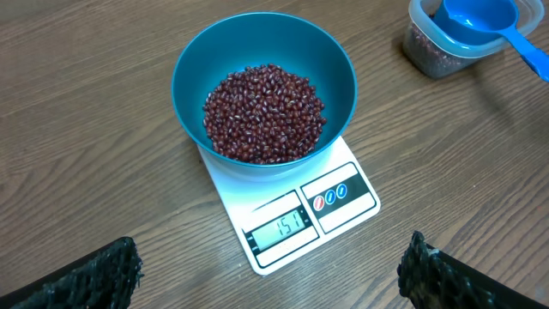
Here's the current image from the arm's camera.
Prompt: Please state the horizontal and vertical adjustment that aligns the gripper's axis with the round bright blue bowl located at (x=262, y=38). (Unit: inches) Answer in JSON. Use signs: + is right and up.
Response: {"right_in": -0.6, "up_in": 2.1}

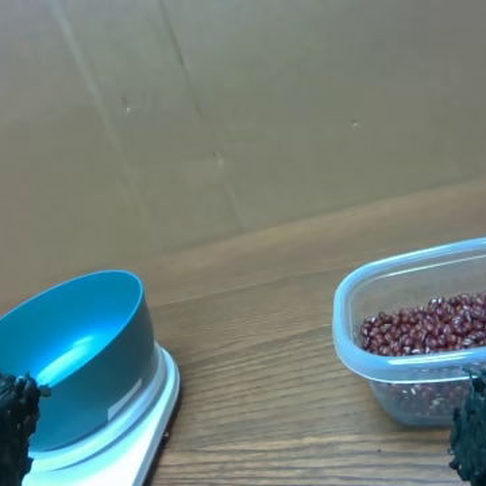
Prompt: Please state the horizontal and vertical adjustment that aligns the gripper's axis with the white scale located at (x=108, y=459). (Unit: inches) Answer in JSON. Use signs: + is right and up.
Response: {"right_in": -4.1, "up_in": -7.9}

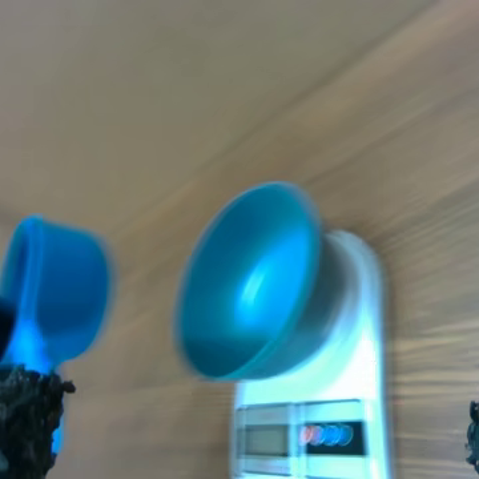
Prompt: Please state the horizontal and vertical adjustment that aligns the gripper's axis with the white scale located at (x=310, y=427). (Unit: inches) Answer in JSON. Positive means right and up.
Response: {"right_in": 1.1, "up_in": -8.0}

